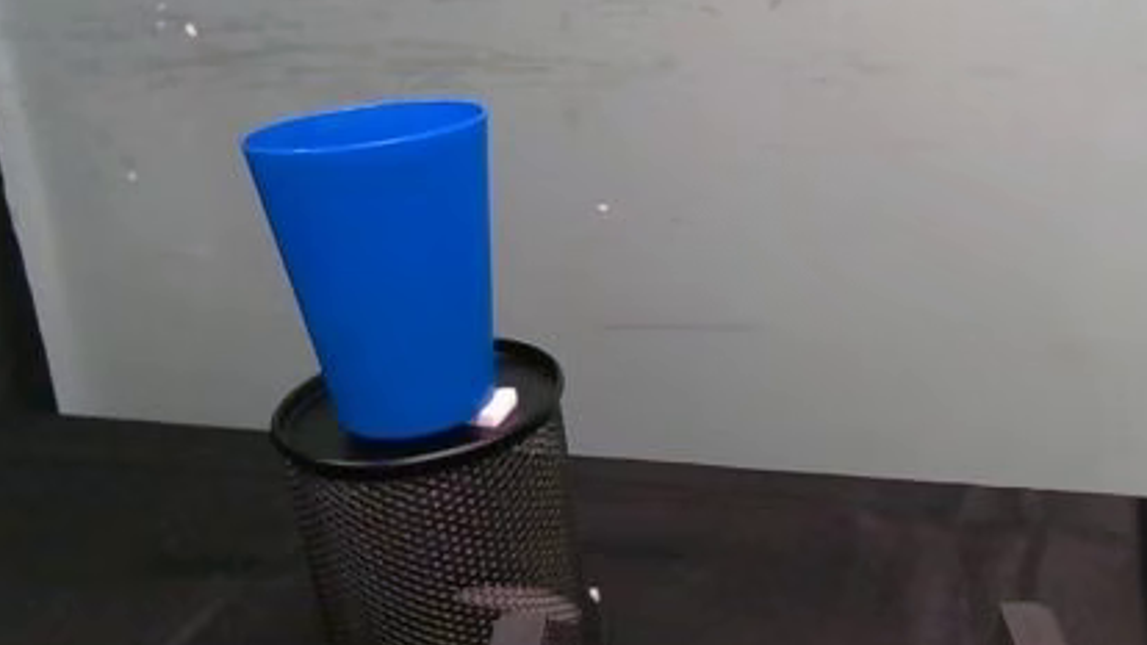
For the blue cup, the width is 4.9 centimeters.
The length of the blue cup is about 9.5 centimeters.
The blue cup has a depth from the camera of 25.4 centimeters.
